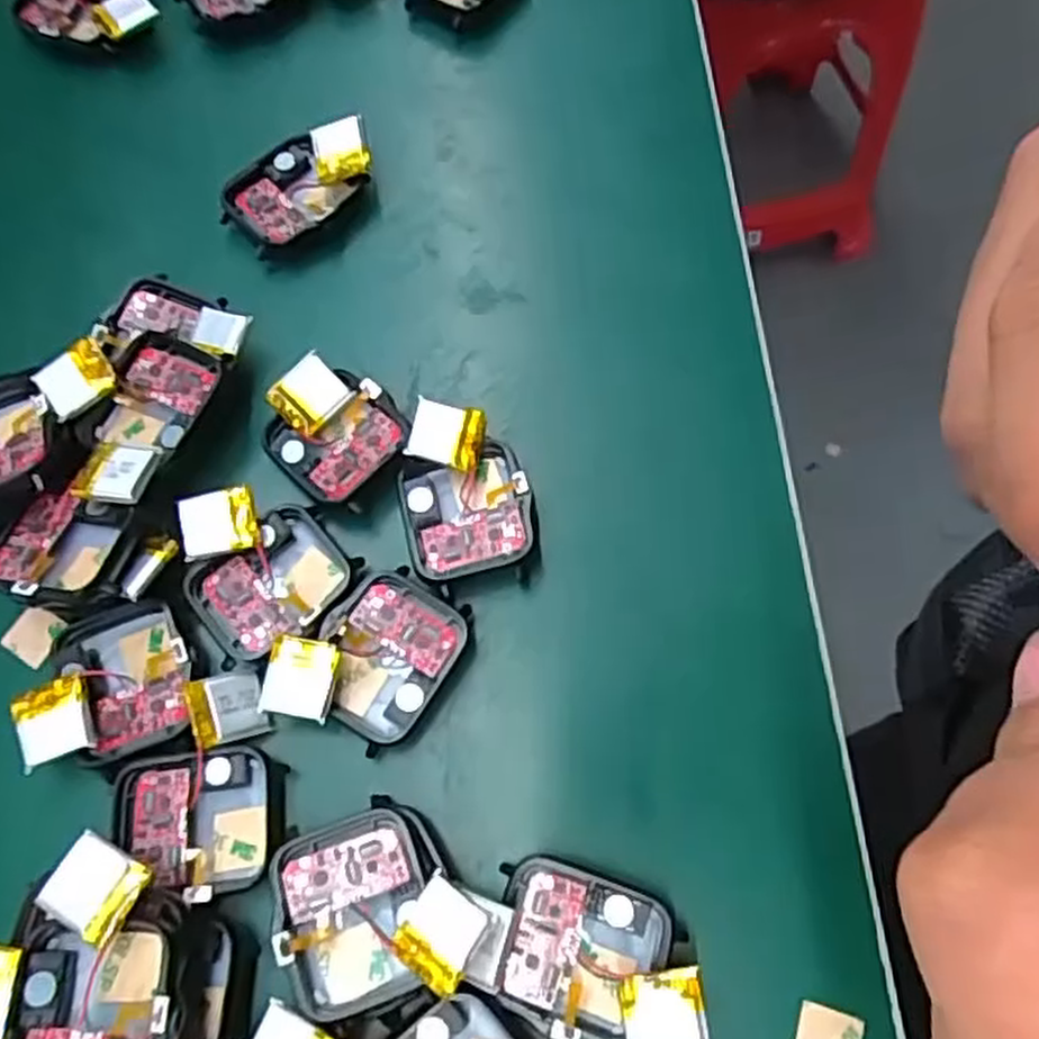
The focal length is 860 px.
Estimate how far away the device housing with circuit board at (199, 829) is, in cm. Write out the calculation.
Edge pixels: (112, 820), (284, 820)
Real size ~ 4.6 cm
Size in the image = 284 - 112 = 172 px
Distance = focal length * real size / size in the image = 860 * 4.6 / 172 = 23.0 cm
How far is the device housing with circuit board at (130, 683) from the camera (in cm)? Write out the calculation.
Edge pixels: (105, 611), (151, 747)
Real size ~ 4.1 cm
Size in the image = sqrt((151 - 105)**2 + (747 - 611)**2) = 144 px
Distance = focal length * real size / size in the image = 860 * 4.1 / 144 = 24.5 cm
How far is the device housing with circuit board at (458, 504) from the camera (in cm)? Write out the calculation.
Edge pixels: (487, 438), (487, 572)
Real size ~ 4.0 cm
Size in the image = 572 - 438 = 134 px
Distance = focal length * real size / size in the image = 860 * 4.0 / 134 = 25.7 cm
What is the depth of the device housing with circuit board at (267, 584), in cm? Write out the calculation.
Edge pixels: (206, 629), (334, 540)
Real size ~ 4.6 cm
Size in the image = sqrt((334 - 206)**2 + (629 - 540)**2) = 156 px
Distance = focal length * real size / size in the image = 860 * 4.6 / 156 = 25.4 cm
